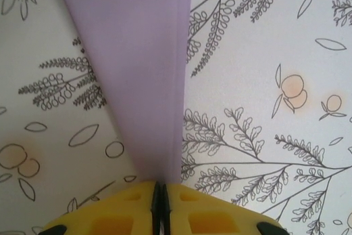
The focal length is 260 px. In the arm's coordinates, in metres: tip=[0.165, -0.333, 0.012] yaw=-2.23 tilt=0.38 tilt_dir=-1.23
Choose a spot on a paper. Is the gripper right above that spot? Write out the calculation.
Paper: at (135, 38)
Going straight down, the gripper lands at: (161, 193)
Error right in the picture ≈ -0.007 m
Error up in the picture ≈ 0.055 m
Picture right, in the arm's axes = (cos(yaw), sin(yaw)) = (cos(-2.23), sin(-2.23)) = (-0.612, -0.790)
Picture up, in the arm's axes = (-sin(yaw), cos(yaw)) = (0.790, -0.612)
Move = error right × picture right + error up × picture up = -0.007 × (-0.612, -0.790) + 0.055 × (0.790, -0.612) = (0.048, -0.028) m
Goal = tip + move = (0.165, -0.333) + (0.048, -0.028) = (0.213, -0.361) m
Distance to move = √(0.048² + (-0.028)²) = 0.056 m
Lined up (within 0.02 m)? 0.056 ≥ 0.02, so no
